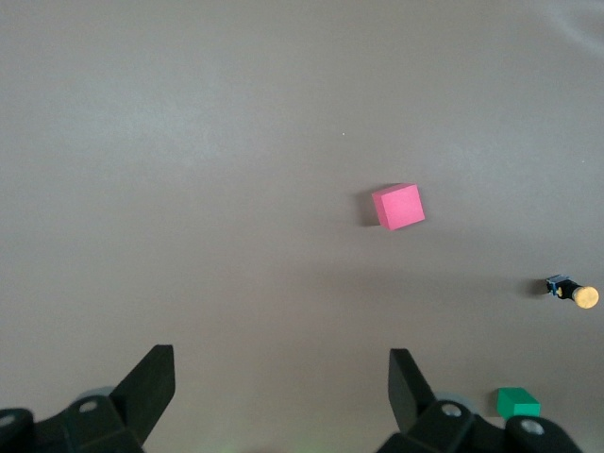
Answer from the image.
depth of the surface at [335, 364]: 68.4 cm
additional distance the surface at [87, 243] beyond the surface at [142, 436]: 49.0 cm
the surface at [459, 264] distance from viewpoint: 66.4 cm
the surface at [449, 244] depth: 65.7 cm
the surface at [515, 398] depth: 67.9 cm
